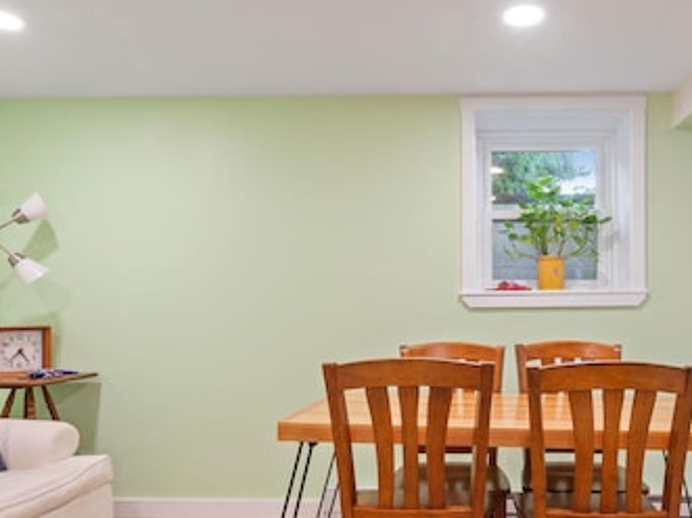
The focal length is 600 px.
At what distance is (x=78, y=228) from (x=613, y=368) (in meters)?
2.97

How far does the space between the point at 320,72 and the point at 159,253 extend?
1266 millimetres

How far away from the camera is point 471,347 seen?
242cm

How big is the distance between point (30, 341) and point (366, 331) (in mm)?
1683

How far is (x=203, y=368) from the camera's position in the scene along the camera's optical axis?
3.28 meters

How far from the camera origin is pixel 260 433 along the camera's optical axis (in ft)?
10.4

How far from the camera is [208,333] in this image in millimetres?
3292

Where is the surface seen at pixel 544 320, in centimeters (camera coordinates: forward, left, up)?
(292, -102, -31)

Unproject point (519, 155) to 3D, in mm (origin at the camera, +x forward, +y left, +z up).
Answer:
(3262, -968, 568)

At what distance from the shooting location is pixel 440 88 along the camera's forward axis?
120 inches

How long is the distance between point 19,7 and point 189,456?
2080 millimetres

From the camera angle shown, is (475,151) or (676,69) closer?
(676,69)

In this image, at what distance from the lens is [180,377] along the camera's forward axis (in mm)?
3296

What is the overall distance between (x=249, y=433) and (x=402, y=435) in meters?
1.89

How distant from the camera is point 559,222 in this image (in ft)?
9.88

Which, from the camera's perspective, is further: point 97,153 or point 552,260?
point 97,153

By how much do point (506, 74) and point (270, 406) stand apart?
2027 mm

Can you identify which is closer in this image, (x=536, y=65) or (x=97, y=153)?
(x=536, y=65)

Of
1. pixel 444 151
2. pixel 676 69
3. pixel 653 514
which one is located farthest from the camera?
pixel 444 151

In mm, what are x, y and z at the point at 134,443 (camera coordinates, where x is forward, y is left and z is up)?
(3311, 1077, -988)

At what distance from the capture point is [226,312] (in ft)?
10.8

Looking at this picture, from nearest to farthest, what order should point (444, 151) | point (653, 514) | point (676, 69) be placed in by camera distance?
point (653, 514) → point (676, 69) → point (444, 151)

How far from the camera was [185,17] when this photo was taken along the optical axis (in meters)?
2.55
